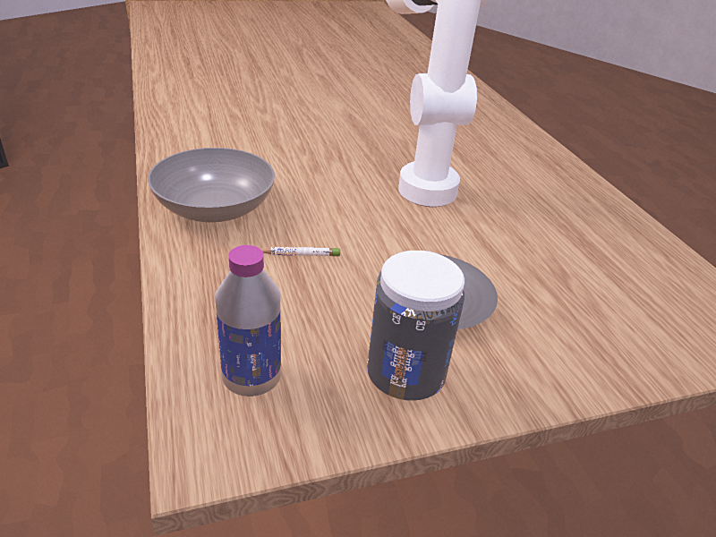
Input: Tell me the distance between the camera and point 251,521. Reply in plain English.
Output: The picture puts point 251,521 at a depth of 117.7 cm.
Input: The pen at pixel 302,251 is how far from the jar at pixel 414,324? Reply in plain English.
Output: The vector from the jar at pixel 414,324 to the pen at pixel 302,251 has a length of 28.0 cm.
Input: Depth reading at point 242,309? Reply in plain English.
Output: Point 242,309 lies at roughly 53.0 cm from the camera.
